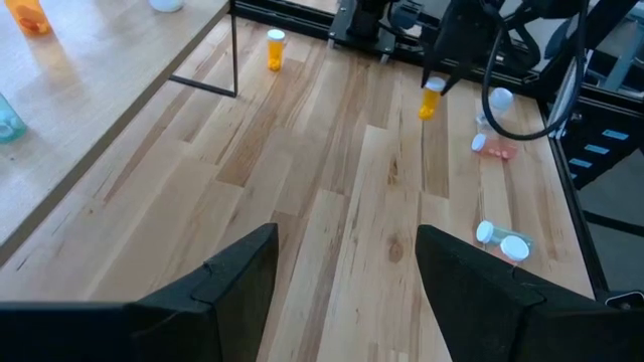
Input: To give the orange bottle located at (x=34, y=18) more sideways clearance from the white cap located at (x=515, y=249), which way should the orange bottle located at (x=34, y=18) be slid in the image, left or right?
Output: Left.
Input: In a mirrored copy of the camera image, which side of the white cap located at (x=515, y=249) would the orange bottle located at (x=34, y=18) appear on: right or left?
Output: Right.
